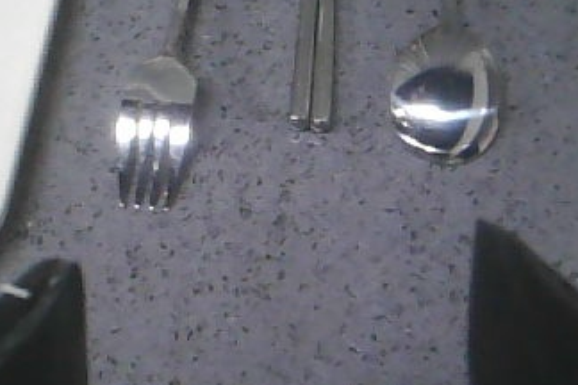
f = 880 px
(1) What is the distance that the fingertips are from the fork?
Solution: 18.1 cm
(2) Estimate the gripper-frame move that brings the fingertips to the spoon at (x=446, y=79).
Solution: 5.8 cm to the right; 3.5 cm down; 18.4 cm forward
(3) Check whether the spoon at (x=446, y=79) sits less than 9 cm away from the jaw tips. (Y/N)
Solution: N
